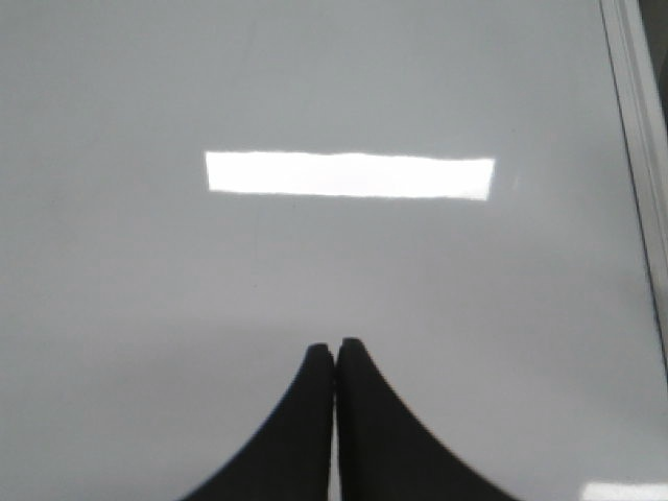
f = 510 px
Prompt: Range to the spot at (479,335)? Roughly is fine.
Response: 27 cm

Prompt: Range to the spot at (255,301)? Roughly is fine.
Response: 27 cm

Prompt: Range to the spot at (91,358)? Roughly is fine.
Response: 24 cm

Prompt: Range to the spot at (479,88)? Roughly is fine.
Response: 32 cm

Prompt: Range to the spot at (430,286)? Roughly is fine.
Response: 28 cm

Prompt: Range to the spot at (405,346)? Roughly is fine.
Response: 26 cm

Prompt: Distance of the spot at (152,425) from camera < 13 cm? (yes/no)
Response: no

